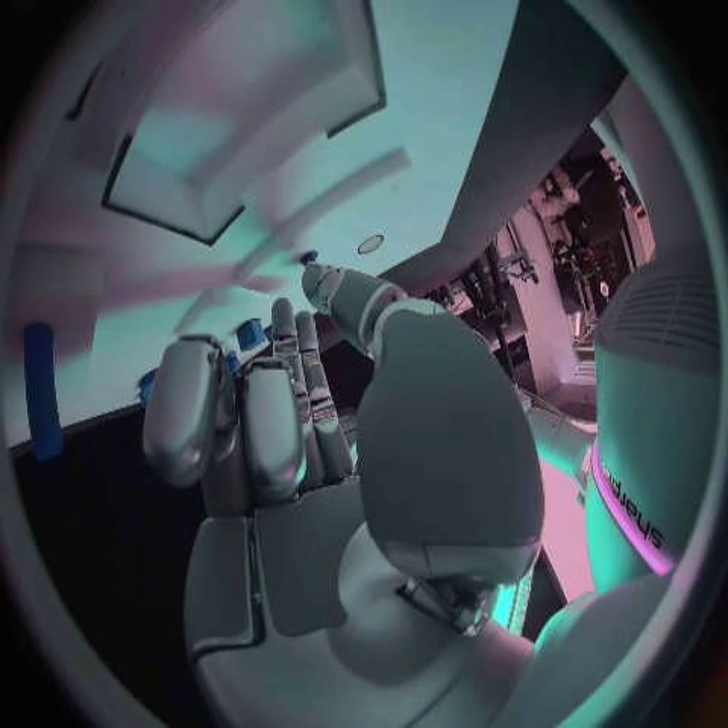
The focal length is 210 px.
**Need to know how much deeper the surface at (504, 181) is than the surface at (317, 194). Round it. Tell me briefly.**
About 5 cm further away.

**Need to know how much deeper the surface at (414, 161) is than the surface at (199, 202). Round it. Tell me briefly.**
About 5 cm further away.

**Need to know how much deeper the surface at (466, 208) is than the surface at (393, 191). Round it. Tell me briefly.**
About 6 cm further away.

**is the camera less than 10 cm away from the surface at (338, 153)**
yes

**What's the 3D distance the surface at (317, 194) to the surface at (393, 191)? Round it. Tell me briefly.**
My estimate is 5 cm.

